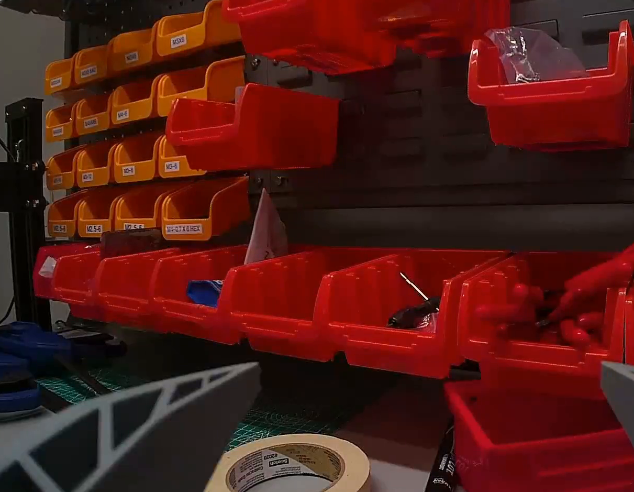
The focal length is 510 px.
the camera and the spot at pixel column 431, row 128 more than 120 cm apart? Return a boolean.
False
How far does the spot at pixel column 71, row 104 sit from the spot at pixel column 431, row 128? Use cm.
62.3 cm
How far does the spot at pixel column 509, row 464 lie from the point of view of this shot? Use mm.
259 mm
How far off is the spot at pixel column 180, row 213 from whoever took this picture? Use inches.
26.8 in
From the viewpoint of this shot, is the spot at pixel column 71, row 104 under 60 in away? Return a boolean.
True
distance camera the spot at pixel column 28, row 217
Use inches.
30.0 in
